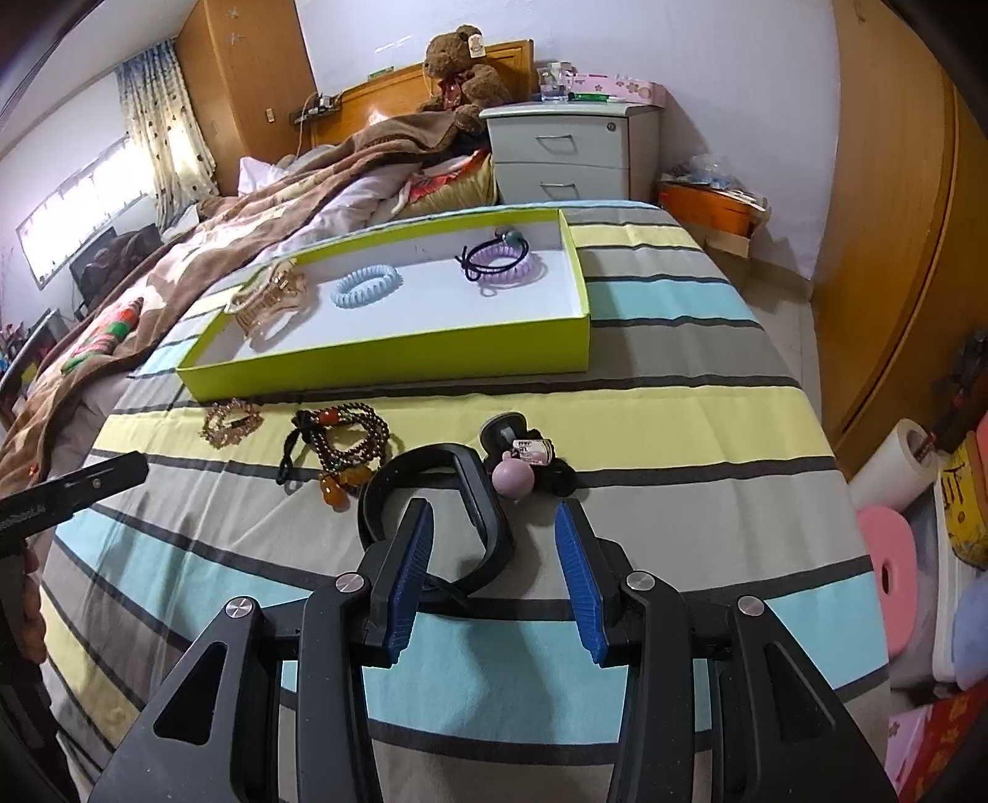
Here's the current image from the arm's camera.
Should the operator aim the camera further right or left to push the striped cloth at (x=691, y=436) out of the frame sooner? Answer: left
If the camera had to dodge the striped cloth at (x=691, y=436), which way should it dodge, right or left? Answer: left
